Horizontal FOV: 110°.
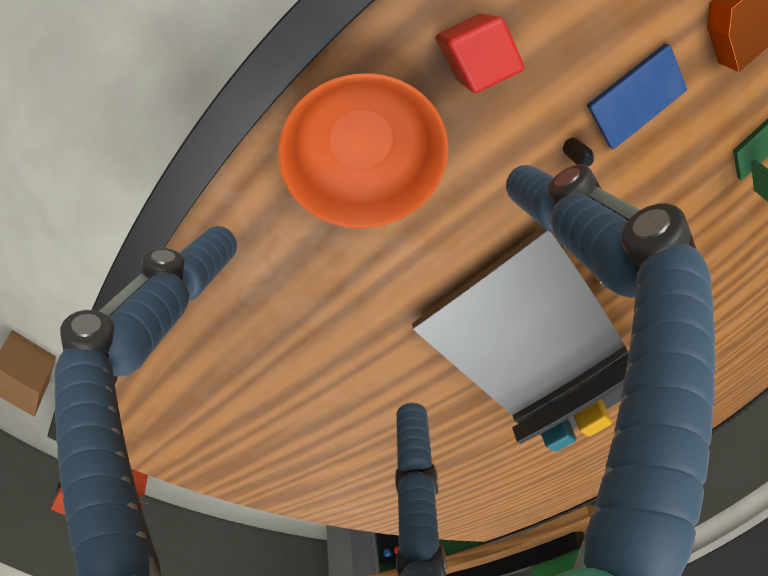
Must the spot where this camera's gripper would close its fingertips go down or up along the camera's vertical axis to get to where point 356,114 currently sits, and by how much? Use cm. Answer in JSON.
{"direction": "up", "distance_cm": 12.1}

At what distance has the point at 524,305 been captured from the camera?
14.49 inches

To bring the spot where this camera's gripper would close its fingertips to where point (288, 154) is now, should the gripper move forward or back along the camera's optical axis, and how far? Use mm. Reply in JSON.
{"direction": "forward", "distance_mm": 78}

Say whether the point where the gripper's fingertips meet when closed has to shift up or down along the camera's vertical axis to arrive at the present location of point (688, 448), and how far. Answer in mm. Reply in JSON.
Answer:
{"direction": "down", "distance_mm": 19}

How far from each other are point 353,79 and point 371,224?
0.340ft

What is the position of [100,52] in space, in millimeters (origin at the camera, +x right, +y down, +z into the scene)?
(-815, -677, 802)

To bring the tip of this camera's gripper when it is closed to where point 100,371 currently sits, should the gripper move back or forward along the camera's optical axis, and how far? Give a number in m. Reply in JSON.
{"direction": "back", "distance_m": 0.093}

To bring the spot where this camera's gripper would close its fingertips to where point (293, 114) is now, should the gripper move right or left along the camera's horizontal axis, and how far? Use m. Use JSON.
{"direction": "left", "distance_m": 0.054}

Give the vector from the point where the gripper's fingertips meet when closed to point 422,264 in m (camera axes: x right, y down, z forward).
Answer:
(0.035, -0.023, 0.195)

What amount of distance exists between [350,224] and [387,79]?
0.105 meters

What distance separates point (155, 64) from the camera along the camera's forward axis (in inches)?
34.28

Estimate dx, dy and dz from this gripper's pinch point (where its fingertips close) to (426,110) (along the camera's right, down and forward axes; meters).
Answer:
(0.027, -0.113, 0.066)

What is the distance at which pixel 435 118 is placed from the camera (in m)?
0.232

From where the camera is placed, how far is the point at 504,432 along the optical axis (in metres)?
0.619

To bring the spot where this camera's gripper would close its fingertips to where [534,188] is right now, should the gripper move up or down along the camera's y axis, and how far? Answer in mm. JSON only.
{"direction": "up", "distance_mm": 33}

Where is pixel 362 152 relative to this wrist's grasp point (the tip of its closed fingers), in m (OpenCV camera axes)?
(-0.016, -0.099, 0.110)

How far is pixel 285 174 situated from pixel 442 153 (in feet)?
0.339

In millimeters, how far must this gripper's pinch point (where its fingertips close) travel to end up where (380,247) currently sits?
181

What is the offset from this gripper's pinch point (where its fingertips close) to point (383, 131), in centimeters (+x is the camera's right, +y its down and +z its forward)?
(0.0, -11.2, 10.1)

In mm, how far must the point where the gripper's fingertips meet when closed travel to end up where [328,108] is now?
151
